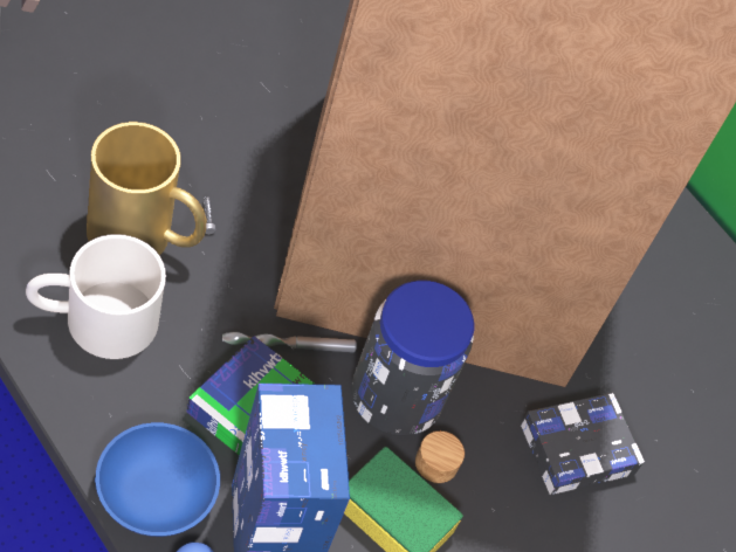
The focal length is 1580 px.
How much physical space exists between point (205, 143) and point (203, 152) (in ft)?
0.04

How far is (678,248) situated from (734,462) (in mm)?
232

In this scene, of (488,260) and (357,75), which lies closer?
(357,75)

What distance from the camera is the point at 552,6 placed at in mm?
1056

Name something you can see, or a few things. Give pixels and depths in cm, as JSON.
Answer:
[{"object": "box", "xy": [238, 391], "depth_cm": 134.6}, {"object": "mug", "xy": [111, 287], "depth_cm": 140.6}, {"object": "jar", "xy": [412, 357], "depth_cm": 127.6}]

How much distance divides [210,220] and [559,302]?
1.118 feet

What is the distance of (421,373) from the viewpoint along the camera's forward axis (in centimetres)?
128.8

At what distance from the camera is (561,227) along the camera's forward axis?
4.104 feet

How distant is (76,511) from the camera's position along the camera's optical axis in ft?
6.76

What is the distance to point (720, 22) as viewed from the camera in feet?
3.42

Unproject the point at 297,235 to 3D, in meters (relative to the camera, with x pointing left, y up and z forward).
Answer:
(0.059, 0.034, 1.319)

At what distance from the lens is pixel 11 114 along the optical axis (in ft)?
4.90

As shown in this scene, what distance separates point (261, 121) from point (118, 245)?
24.9 cm

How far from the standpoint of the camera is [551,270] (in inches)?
51.19

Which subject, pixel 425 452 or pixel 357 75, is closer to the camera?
pixel 357 75

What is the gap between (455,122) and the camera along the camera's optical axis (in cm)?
116.9

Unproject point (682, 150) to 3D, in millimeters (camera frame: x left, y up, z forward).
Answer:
(-229, 92, 1153)
